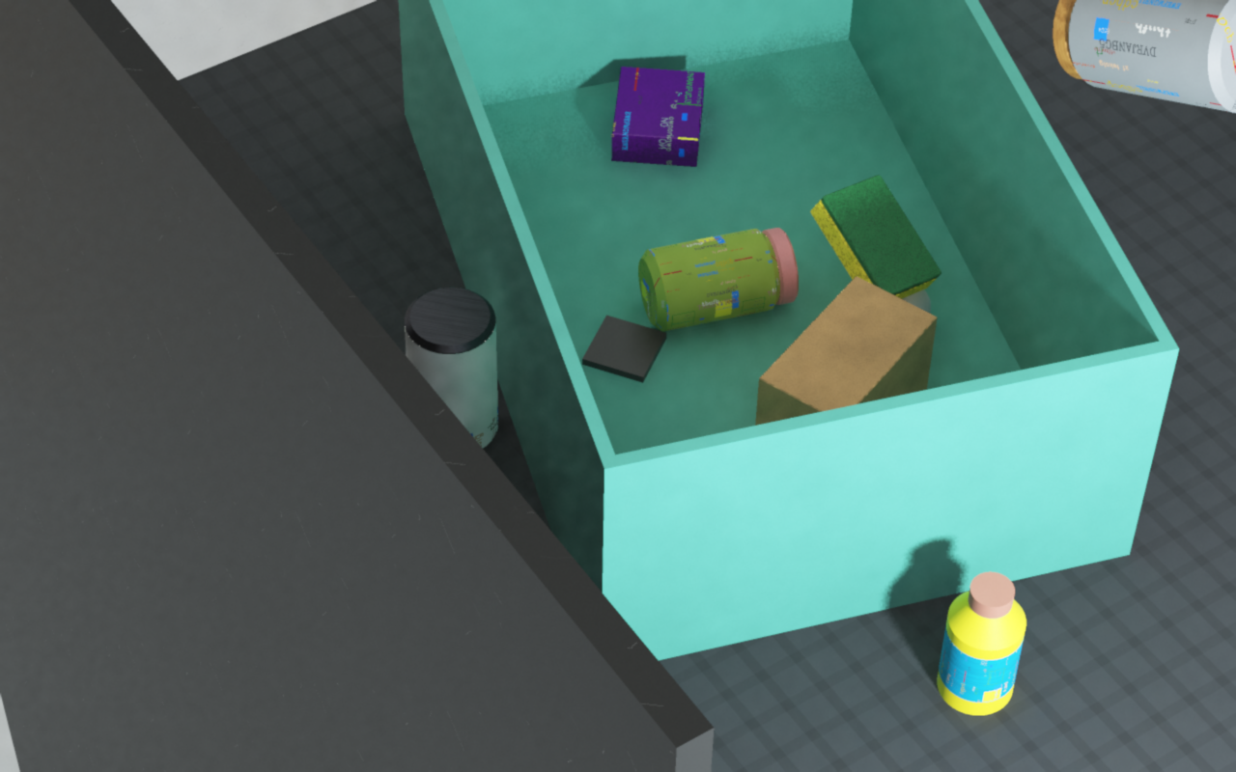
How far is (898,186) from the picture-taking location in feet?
7.500

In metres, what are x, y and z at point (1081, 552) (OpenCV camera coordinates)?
(0.334, 0.120, 2.014)

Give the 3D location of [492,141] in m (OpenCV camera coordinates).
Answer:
(-0.089, -0.175, 1.997)

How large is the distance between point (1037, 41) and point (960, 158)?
0.892ft

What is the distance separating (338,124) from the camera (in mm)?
2331

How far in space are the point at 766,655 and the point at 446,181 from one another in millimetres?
480

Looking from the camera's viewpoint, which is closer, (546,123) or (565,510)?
(565,510)

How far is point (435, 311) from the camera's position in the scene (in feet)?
6.624

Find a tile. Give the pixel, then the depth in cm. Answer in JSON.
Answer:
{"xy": [624, 348], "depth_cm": 215.1}

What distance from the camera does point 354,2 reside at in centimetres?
381.0

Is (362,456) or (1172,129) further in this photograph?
(1172,129)

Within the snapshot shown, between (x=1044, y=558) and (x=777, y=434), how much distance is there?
29.2 cm

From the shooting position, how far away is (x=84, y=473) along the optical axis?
202.7 cm

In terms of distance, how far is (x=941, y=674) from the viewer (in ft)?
6.344

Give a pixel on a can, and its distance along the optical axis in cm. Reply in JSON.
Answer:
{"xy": [457, 354], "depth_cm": 199.9}

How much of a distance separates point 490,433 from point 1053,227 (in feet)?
1.448

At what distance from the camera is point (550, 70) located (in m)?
2.338

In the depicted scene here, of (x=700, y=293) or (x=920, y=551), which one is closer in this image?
(x=920, y=551)

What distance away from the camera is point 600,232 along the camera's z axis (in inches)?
88.40
